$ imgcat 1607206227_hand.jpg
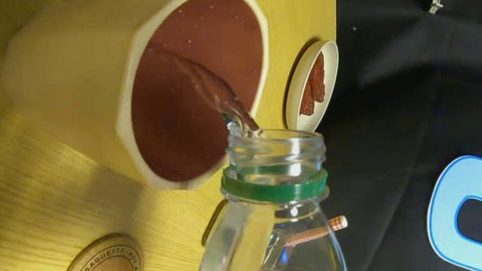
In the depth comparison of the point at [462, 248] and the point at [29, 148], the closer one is the point at [29, 148].
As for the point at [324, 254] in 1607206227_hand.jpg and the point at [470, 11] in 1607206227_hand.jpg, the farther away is the point at [470, 11] in 1607206227_hand.jpg.
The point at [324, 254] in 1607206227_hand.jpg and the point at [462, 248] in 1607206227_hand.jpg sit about 66 centimetres from each other.
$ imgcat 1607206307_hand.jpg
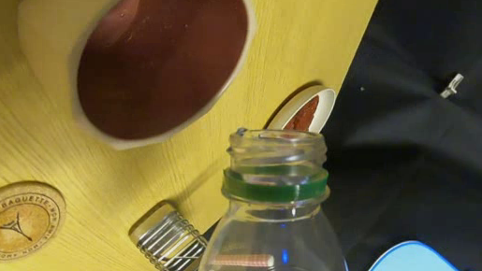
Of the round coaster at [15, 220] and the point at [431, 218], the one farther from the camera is the point at [431, 218].
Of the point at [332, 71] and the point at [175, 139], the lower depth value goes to the point at [175, 139].
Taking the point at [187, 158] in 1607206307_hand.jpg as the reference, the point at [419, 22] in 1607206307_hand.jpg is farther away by 42 centimetres.
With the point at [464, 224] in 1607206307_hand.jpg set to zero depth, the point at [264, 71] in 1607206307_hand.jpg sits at -26 centimetres.
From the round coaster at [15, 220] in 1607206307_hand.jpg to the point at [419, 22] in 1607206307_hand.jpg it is 110 centimetres.
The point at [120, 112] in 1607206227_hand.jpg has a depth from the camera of 7 centimetres.
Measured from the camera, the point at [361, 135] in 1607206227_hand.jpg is 73 centimetres away.
